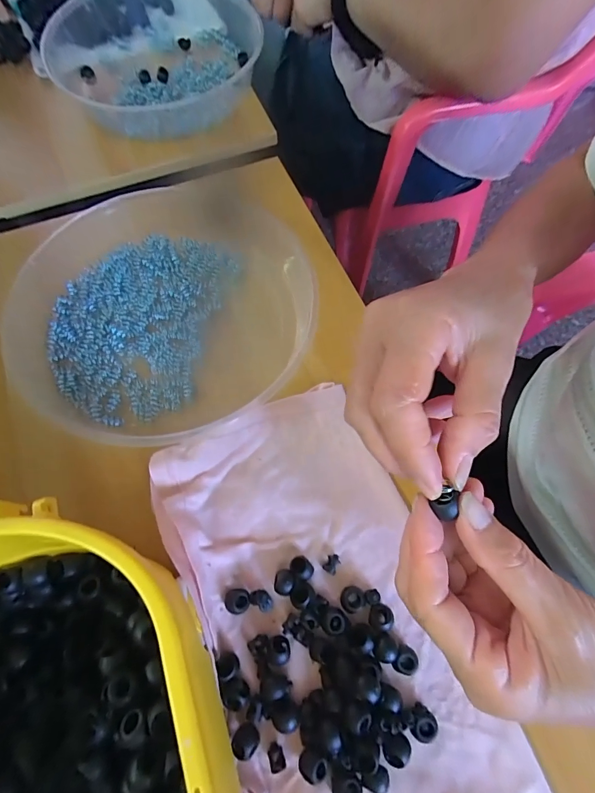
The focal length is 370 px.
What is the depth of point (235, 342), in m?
0.289
